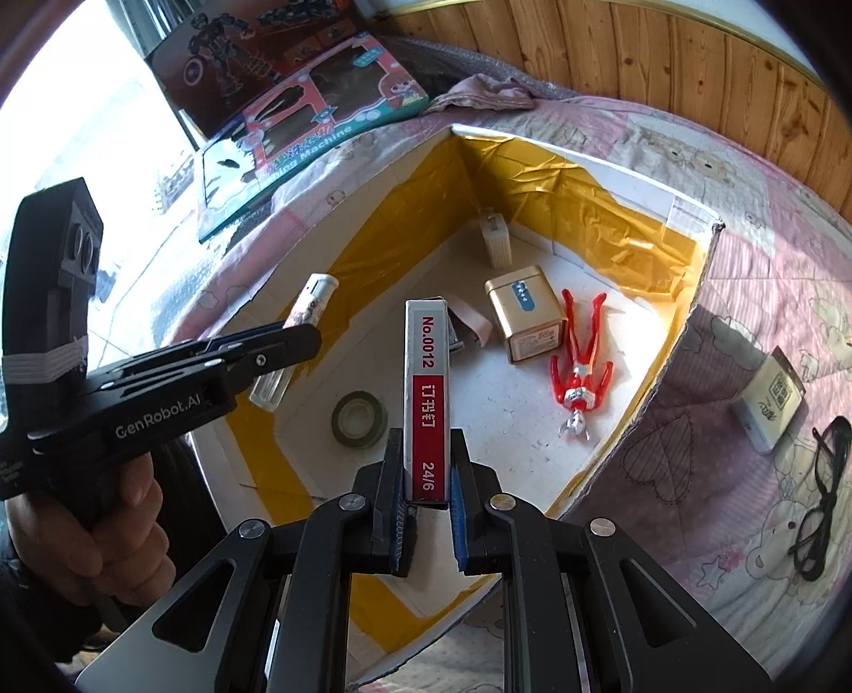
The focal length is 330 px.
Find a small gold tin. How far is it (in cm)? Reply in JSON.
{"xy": [531, 319], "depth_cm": 21.1}
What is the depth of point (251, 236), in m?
0.410
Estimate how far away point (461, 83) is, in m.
0.426
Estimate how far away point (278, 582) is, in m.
0.061
